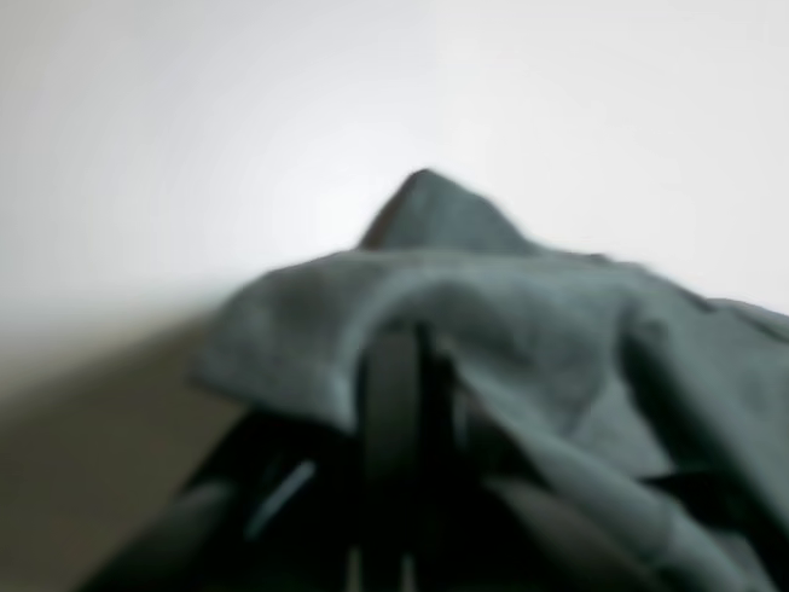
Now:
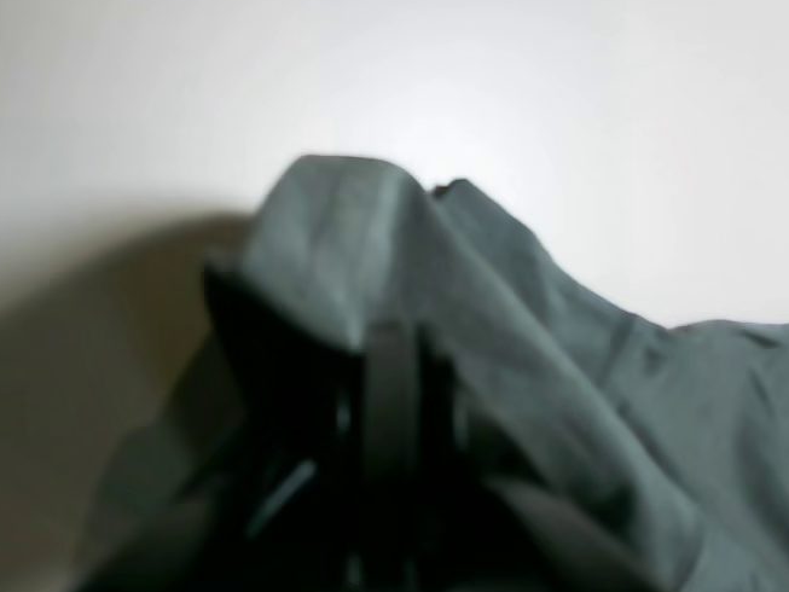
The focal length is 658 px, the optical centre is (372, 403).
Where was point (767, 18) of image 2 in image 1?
[627, 73]
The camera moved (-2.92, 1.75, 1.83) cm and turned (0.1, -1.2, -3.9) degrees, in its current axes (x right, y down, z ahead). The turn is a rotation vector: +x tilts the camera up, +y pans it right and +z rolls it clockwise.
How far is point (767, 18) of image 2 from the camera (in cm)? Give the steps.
Match in image 1: (627, 73)
Lens distortion: small
With the camera's turn undone = (627, 73) rotated by (-0.1, 1.2, 3.9) degrees = (665, 90)
Disparity in x = 665 - 767 = -102 px
Pixels from centre = 665 - 372 = 293 px
Depth = (focal length * move right - pixels from centre * move ahead) / disparity = (658 * (-2.92) - 293 * 1.83) / (-102) = (-1921.36 - 536.19) / (-102) = -2457.55 / (-102) = 24.1 cm
